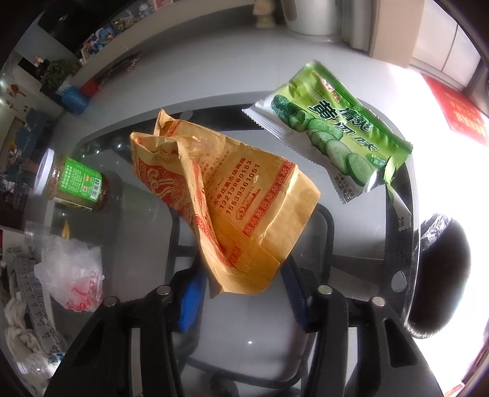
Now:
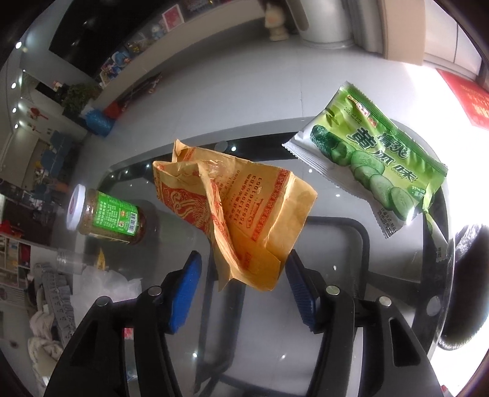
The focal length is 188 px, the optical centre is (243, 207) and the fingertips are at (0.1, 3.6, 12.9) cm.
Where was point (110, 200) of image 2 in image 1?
[76, 165]
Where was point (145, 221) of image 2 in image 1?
[108, 188]
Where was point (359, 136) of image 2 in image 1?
[321, 107]
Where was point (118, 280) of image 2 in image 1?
[79, 248]
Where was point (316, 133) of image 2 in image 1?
[277, 102]
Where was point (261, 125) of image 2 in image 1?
[229, 95]
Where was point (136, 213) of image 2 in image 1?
[100, 179]
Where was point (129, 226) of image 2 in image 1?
[92, 192]
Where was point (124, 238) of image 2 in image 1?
[87, 204]
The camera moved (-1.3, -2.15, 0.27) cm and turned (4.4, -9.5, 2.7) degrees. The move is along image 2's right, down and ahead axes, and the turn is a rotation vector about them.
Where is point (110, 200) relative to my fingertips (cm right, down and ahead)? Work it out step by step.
In image 1: (76, 165)
Lens distortion: too large to triangulate
Depth by eye ~ 19.8 cm
Right of the camera ~ -17.1 cm
Down from the camera ~ -0.9 cm
From the fingertips = (right, down, depth) - fingertips = (-17.1, -0.9, 19.8) - (0.1, 3.6, 12.9) = (-17.2, -4.5, 6.9) cm
Between the fingers? no
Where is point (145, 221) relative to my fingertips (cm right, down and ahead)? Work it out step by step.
In image 1: (108, 188)
Lens distortion: too large to triangulate
Depth by eye ~ 24.8 cm
Right of the camera ~ -14.3 cm
Down from the camera ~ 2.0 cm
From the fingertips = (right, down, depth) - fingertips = (-14.3, 2.0, 24.8) - (0.1, 3.6, 12.9) = (-14.4, -1.6, 11.9) cm
Between the fingers? no
